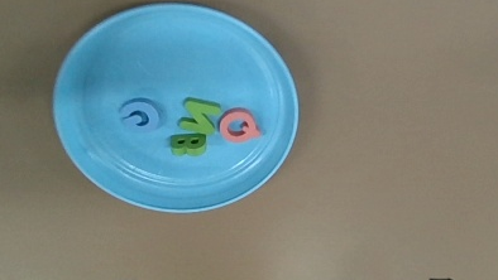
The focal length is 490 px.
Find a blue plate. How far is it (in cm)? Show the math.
Pixel: (157, 57)
Edge pixels: (53, 107), (297, 107)
Apparent size = 297 - 53 = 244 px
Physical size ≈ 19.7 cm
Depth = focal length · physical size / apparent size = 490 · 19.7 / 244 = 39.6 cm
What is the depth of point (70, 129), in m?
0.40
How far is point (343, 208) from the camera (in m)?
0.51
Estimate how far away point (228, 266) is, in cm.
52.7
